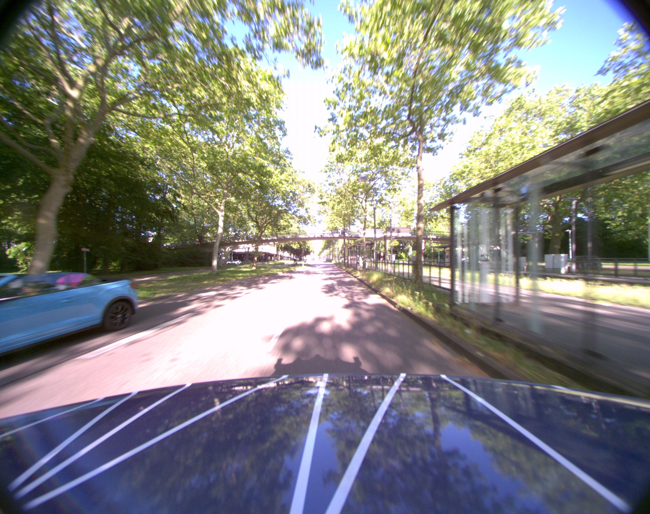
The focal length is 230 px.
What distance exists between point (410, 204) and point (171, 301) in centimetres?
3006

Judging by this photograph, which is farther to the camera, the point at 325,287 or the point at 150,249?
the point at 150,249

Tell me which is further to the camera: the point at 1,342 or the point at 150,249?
the point at 150,249

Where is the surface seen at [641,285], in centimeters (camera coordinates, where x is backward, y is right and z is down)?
(-916, 1264, 104)

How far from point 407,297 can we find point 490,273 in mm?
2381

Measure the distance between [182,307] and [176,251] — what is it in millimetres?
38577

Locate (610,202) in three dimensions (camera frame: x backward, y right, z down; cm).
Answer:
(-2058, 2557, -512)

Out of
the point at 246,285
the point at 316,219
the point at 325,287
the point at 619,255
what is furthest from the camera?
the point at 619,255

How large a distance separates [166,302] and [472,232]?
11127 mm

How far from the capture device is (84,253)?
17200 mm

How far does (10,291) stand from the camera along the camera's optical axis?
3.79 metres

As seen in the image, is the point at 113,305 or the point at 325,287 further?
the point at 325,287

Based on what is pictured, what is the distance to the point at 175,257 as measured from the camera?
3444 centimetres

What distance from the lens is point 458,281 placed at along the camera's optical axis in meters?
5.00

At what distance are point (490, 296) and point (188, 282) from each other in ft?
55.3

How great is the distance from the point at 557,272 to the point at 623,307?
9375mm

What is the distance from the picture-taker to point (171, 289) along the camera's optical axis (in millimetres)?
12686

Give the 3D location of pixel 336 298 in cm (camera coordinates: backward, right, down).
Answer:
(-917, 40, 157)

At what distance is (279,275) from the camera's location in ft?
76.7

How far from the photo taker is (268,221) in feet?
110

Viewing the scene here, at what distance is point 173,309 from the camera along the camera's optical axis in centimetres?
827

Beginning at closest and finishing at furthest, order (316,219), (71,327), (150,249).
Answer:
(71,327) < (150,249) < (316,219)

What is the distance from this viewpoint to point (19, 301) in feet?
14.8
